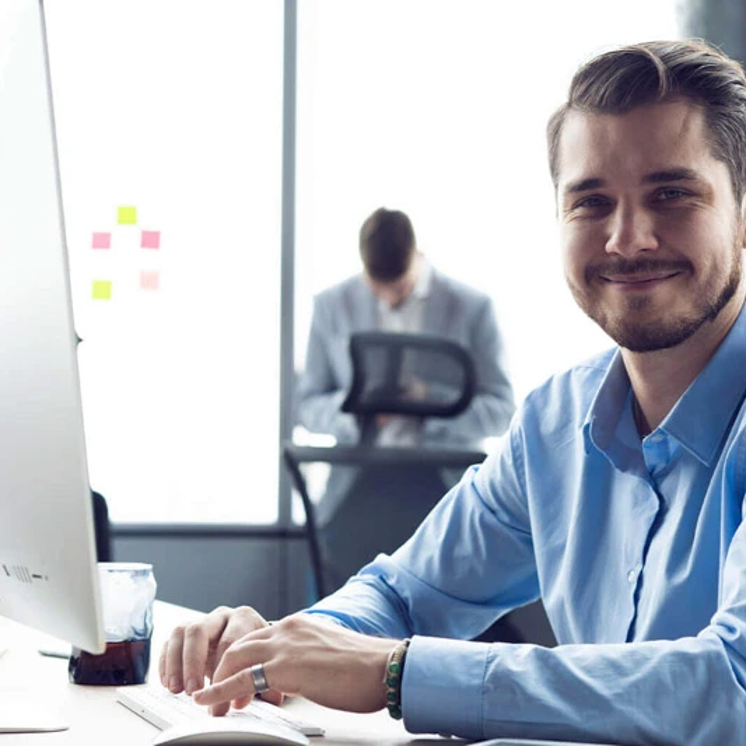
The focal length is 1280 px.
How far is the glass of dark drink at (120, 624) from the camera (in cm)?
126.2
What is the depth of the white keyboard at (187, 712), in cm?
110.3
